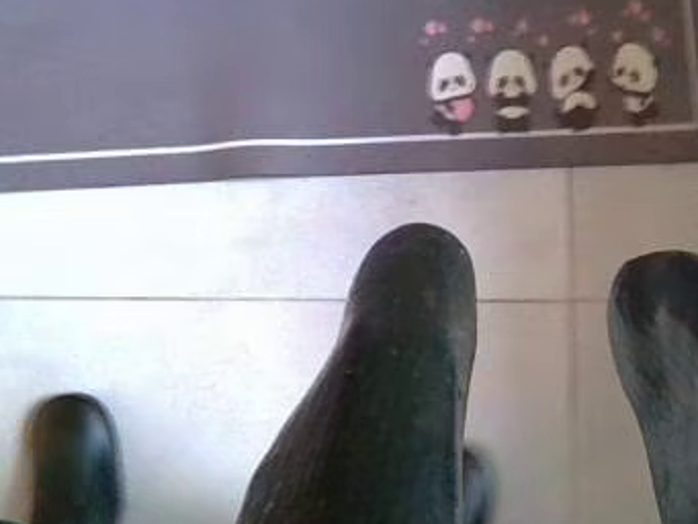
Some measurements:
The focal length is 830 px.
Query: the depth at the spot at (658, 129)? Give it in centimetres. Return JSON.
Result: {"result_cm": 60.8}
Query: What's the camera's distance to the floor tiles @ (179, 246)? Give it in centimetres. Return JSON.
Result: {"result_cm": 66.0}
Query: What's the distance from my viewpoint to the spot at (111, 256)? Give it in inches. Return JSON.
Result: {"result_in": 26.2}
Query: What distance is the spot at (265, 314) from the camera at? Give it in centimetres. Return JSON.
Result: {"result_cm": 64.6}
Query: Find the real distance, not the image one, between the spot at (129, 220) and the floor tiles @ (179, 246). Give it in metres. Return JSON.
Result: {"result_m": 0.045}
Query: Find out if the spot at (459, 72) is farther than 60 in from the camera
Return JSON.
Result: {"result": false}
